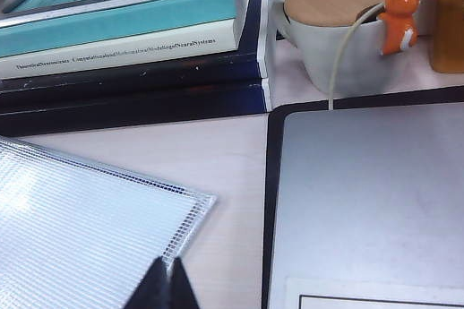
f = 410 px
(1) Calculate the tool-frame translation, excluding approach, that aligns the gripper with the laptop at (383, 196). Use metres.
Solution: Right 0.101 m, down 0.077 m.
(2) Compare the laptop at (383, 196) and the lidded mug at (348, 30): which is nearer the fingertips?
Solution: The laptop.
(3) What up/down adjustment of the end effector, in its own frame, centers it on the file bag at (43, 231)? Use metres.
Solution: Down 0.151 m.
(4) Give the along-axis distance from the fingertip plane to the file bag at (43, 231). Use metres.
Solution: 0.139 m.
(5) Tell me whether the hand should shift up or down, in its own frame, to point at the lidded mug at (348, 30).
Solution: Down.
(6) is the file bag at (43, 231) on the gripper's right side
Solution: No.
